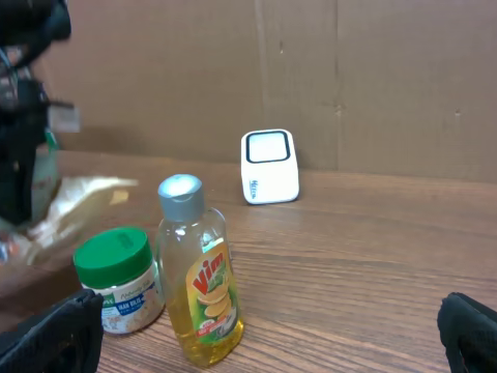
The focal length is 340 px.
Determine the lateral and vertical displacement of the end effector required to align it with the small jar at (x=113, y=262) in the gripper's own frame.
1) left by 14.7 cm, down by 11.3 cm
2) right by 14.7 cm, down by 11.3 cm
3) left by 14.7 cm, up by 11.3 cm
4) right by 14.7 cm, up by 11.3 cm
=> 1)
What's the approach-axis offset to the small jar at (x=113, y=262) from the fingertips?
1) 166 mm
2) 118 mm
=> 1)
